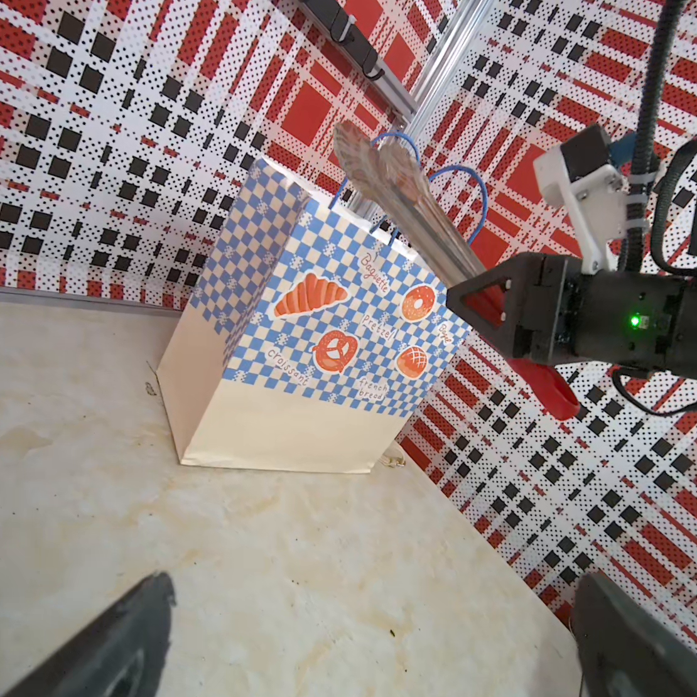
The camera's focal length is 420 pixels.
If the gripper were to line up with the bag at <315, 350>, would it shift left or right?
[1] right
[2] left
[2] left
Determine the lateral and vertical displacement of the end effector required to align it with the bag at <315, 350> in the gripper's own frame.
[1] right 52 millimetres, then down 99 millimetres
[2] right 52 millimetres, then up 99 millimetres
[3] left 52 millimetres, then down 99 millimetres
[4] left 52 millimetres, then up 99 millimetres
[3] left 52 millimetres, then down 99 millimetres
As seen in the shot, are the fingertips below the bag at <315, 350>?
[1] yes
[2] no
[1] yes
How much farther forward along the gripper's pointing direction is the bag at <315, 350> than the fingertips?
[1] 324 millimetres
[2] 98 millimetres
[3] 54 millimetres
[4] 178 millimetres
[1] 324 millimetres
